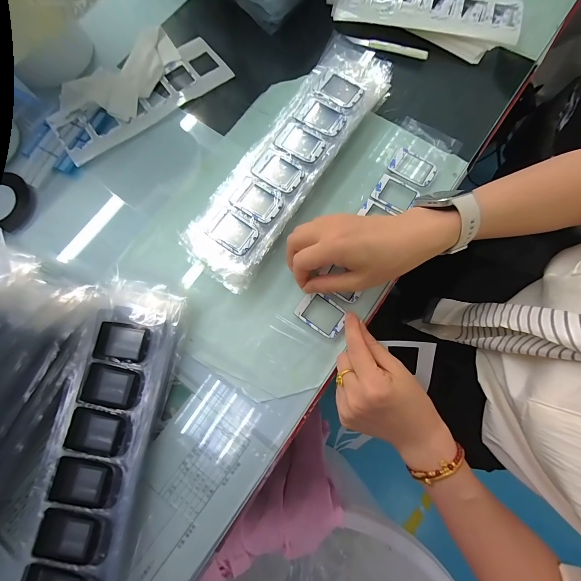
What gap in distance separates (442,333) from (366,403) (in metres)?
0.189

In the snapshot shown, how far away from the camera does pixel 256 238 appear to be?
0.919 ft

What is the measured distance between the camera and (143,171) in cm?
36.0

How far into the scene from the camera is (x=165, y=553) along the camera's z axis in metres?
0.255

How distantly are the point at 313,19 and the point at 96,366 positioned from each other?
511mm

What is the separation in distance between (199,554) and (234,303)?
0.236 m

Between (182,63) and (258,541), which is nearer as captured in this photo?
(182,63)

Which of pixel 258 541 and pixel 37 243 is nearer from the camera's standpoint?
pixel 37 243

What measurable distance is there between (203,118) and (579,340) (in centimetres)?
44.2

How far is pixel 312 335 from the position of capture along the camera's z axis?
0.296m

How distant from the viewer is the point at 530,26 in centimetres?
49.1

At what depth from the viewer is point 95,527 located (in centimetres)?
23.5

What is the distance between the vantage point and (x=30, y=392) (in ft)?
0.813

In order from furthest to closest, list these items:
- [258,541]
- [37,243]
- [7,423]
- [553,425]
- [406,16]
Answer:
[258,541] > [406,16] > [37,243] > [7,423] > [553,425]

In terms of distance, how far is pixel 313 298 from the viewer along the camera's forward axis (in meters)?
0.293

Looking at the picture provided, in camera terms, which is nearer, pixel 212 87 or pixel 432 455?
pixel 432 455

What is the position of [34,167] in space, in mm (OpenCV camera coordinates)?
(-324, -155, 347)

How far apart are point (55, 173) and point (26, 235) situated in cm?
8.6

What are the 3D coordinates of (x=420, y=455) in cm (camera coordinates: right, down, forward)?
(11.7, 14.9, 24.8)

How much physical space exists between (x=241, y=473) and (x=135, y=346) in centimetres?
16.2

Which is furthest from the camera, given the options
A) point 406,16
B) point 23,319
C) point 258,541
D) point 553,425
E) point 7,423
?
point 258,541

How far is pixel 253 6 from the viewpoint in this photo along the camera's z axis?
36.8 cm

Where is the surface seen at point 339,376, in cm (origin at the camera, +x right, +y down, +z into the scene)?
(4.6, 8.1, 26.0)
